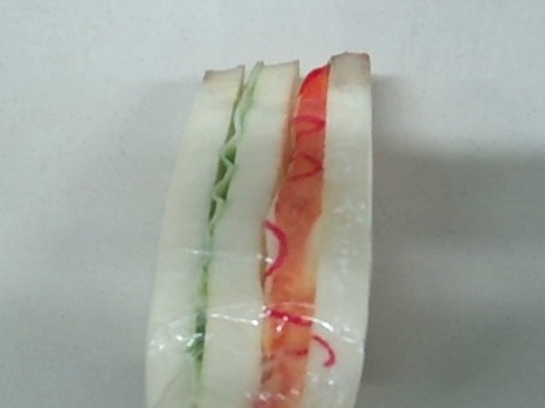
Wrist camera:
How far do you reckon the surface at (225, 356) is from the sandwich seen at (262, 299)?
14mm.
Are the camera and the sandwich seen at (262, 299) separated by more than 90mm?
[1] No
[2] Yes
2
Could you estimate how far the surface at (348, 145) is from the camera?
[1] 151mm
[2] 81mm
1
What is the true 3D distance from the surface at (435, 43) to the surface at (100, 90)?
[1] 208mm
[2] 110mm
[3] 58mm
2
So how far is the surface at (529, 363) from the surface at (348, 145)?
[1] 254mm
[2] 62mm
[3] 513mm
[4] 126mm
4
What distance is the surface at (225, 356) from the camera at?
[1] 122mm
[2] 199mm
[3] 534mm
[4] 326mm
1
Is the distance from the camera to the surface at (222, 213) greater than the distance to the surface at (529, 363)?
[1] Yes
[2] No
2
